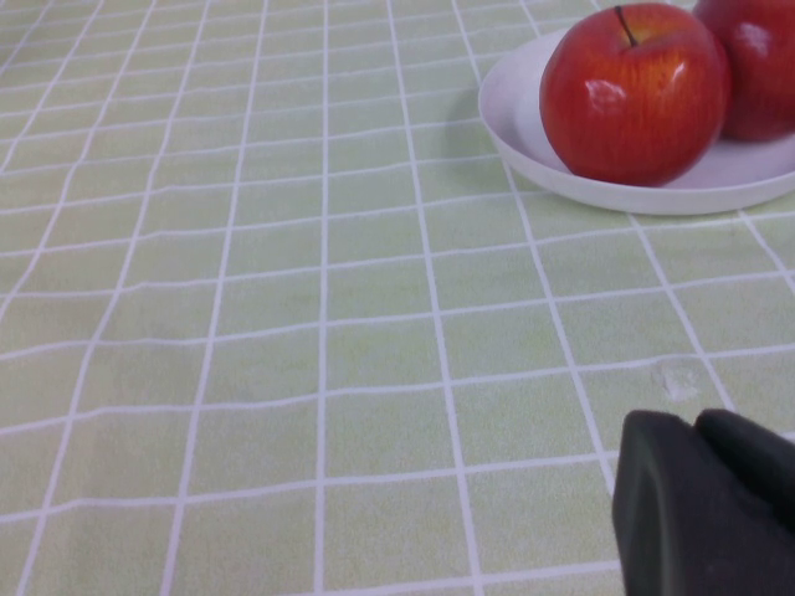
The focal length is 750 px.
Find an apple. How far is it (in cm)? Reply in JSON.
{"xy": [636, 80], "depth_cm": 30.8}
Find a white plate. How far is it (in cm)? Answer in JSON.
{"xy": [738, 174], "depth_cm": 35.9}
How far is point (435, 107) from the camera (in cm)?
44.6
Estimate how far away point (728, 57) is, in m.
0.343
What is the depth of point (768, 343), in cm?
28.4
